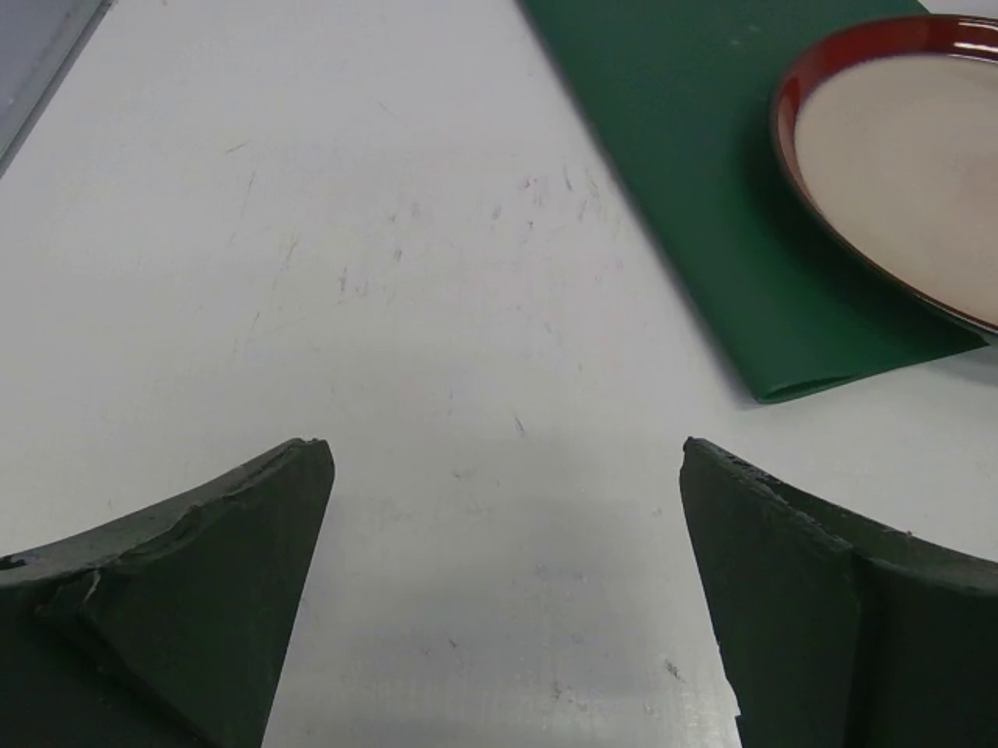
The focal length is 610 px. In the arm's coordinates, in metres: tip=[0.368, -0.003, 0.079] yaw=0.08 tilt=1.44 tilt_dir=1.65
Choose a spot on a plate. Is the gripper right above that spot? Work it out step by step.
Plate: pixel (884, 112)
Spot straight below the gripper: (497, 532)
Offset right in the image ≈ 0.180 m
Offset up in the image ≈ 0.198 m
Image right, in the arm's axes = (cos(yaw), sin(yaw)) = (cos(0.08), sin(0.08)) = (0.997, 0.080)
Image up, in the arm's axes = (-sin(yaw), cos(yaw)) = (-0.080, 0.997)
Move = offset right × image right + offset up × image up = 0.180 × (0.997, 0.080) + 0.198 × (-0.080, 0.997) = (0.164, 0.212) m
Target = tip + move = (0.368, -0.003) + (0.164, 0.212) = (0.532, 0.209) m
Distance to move = √(0.164² + 0.212²) = 0.268 m
Lined up (within 0.02 m)? 0.268 ≥ 0.02, so no
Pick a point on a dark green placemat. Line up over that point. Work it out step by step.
Dark green placemat: pixel (674, 78)
Spot straight below the gripper: (497, 532)
Offset right in the image ≈ 0.087 m
Offset up in the image ≈ 0.234 m
Image right, in the arm's axes = (cos(yaw), sin(yaw)) = (cos(0.08), sin(0.08)) = (0.997, 0.080)
Image up, in the arm's axes = (-sin(yaw), cos(yaw)) = (-0.080, 0.997)
Move = offset right × image right + offset up × image up = 0.087 × (0.997, 0.080) + 0.234 × (-0.080, 0.997) = (0.068, 0.240) m
Target = tip + move = (0.368, -0.003) + (0.068, 0.240) = (0.436, 0.237) m
Distance to move = √(0.068² + 0.240²) = 0.249 m
Lined up already (within 0.02 m)? 0.249 ≥ 0.02, so no
